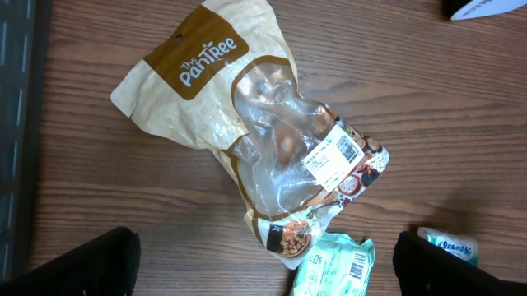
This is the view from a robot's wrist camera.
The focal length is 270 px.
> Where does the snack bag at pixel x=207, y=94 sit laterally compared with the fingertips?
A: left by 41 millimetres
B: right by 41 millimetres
A
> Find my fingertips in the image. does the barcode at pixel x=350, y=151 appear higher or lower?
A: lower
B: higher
B
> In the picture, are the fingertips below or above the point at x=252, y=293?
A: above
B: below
A
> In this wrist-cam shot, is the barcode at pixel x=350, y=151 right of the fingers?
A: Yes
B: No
A
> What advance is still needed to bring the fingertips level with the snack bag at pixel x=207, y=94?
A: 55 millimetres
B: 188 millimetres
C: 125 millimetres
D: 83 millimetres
C
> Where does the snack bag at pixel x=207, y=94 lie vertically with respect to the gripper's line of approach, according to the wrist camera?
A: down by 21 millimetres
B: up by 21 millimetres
B
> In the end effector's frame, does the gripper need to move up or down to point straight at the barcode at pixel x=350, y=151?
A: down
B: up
A
